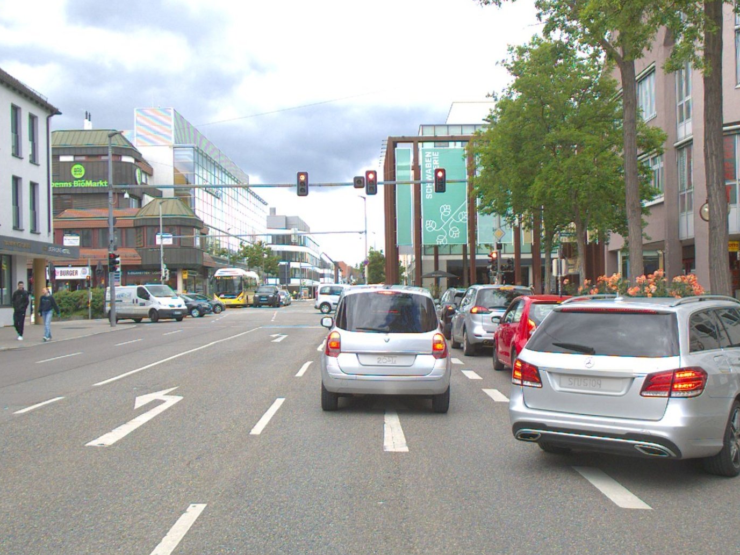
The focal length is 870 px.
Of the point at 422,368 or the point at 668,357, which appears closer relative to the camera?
the point at 668,357

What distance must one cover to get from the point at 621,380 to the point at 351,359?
4.32 meters

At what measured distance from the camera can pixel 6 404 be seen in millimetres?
11628

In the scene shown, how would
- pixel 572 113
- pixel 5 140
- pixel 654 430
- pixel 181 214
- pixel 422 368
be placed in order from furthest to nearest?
pixel 181 214 > pixel 5 140 > pixel 572 113 > pixel 422 368 > pixel 654 430

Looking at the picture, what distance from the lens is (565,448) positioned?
8.08 metres

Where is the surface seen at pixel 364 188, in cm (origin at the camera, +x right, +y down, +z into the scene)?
(-23, -375, 3861)

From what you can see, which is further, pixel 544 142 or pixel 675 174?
pixel 675 174

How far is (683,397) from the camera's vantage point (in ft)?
22.0

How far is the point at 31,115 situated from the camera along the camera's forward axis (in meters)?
42.7

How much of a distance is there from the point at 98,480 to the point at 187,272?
2838 inches

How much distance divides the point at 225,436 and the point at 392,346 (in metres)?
2.55

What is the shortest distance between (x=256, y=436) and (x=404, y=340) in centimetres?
244

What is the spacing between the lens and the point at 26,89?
4402cm

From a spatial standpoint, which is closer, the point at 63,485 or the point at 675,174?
the point at 63,485

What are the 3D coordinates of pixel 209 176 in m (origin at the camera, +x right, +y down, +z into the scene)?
(-7.15, -4.31, 39.00)

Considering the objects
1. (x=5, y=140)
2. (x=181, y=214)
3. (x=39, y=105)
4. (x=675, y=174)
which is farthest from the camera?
(x=181, y=214)

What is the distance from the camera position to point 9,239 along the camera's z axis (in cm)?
3727

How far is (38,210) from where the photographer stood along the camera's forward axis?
43.3 m

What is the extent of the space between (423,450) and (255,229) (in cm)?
6228

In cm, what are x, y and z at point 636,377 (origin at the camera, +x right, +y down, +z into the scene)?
(213, 76, 689)

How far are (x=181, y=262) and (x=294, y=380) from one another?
63955 millimetres

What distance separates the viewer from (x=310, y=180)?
1523 inches

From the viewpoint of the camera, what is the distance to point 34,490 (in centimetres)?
658
